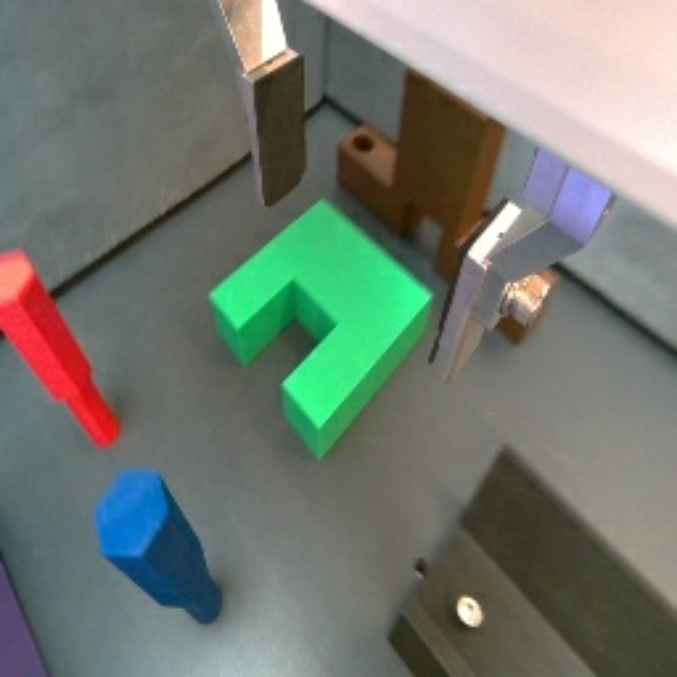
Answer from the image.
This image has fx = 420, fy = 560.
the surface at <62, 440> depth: 0.24 m
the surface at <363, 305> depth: 0.26 m
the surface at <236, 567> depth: 0.21 m
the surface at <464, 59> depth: 0.07 m
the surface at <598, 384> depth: 0.27 m
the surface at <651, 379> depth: 0.27 m
